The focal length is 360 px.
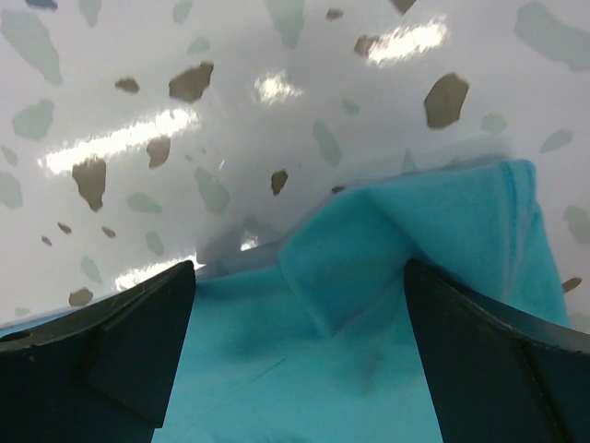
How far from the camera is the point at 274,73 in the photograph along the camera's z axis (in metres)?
0.128

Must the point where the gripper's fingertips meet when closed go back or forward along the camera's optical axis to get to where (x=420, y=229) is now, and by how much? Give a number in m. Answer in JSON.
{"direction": "back", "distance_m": 0.019}

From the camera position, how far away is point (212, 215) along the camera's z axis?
14.9 cm

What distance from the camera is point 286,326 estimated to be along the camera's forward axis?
0.159 m

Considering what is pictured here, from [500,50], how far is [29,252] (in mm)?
206

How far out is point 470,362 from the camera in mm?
91

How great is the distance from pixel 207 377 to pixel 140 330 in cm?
8.5

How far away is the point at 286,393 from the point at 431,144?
130 mm

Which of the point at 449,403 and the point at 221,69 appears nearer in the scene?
the point at 449,403

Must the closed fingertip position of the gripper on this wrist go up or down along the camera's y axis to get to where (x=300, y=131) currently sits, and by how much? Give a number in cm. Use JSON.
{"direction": "up", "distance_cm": 5.3}

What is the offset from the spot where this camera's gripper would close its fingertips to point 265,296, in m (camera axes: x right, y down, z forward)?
(-0.015, 0.012, 0.008)

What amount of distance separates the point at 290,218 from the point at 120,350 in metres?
0.080

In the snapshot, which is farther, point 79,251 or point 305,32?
point 79,251

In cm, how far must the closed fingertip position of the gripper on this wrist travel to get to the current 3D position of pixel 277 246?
1.4

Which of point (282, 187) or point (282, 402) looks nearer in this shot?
point (282, 187)

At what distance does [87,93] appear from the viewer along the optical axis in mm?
133

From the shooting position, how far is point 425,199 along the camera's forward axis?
0.419 feet

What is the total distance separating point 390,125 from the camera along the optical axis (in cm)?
13.3

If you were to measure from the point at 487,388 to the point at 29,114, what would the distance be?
17.7 centimetres

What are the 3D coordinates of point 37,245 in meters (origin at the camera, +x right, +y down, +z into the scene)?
(-0.117, 0.008, 0.159)

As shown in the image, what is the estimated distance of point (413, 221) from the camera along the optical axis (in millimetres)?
131

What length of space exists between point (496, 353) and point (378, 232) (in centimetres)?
6.7

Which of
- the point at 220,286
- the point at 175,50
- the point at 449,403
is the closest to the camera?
the point at 449,403

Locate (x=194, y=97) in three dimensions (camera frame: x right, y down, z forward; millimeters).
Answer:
(-40, -47, 132)

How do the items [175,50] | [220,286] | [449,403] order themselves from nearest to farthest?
[449,403] < [175,50] < [220,286]

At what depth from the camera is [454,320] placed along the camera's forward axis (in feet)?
0.329

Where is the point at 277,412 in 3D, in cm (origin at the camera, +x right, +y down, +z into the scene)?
(-1.2, 9.1, 17.9)
